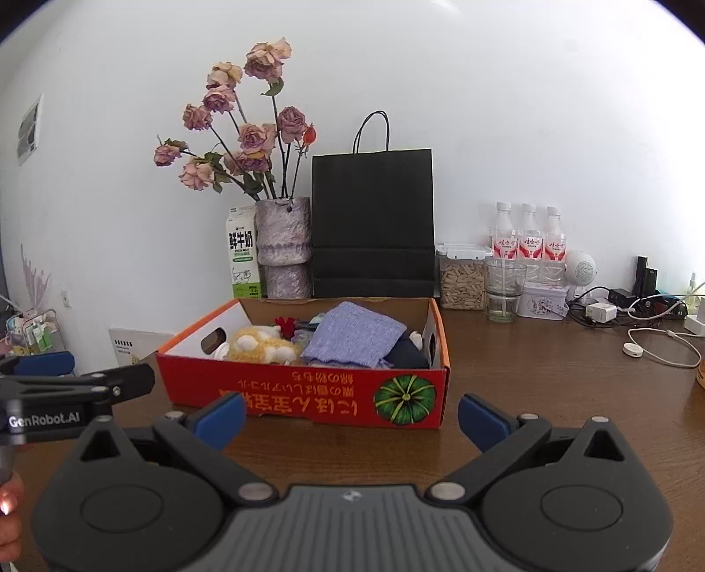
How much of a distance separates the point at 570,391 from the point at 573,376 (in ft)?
0.141

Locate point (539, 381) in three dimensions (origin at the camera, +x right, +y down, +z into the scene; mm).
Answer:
(247, 85, 381)

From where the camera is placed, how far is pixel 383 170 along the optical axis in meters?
0.614

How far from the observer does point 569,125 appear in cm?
55.4

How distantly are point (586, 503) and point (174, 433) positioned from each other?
97 millimetres

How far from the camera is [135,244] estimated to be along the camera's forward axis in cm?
94.4

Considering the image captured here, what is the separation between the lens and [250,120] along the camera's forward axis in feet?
2.378

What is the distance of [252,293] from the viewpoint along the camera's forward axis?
0.783 meters

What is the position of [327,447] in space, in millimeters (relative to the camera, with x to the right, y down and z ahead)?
(-25, 125, 300)

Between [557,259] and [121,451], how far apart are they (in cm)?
78.3

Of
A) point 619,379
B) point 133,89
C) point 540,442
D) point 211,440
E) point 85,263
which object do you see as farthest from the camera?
point 85,263

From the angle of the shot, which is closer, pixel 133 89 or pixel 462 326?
pixel 462 326

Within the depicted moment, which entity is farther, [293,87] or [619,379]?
[293,87]

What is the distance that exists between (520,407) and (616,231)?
627 millimetres

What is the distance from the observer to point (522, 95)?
22.08 inches

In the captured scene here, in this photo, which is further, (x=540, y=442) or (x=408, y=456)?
(x=408, y=456)

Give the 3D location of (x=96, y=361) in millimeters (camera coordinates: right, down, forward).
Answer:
(-1258, 211, 1232)

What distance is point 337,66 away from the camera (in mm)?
632

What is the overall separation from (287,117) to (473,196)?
1.440 feet

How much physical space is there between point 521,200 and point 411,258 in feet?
1.024

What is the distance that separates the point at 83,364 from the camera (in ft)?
4.215

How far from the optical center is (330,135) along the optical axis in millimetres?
702

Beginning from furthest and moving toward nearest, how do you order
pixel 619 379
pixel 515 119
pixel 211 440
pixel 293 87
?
1. pixel 293 87
2. pixel 515 119
3. pixel 619 379
4. pixel 211 440
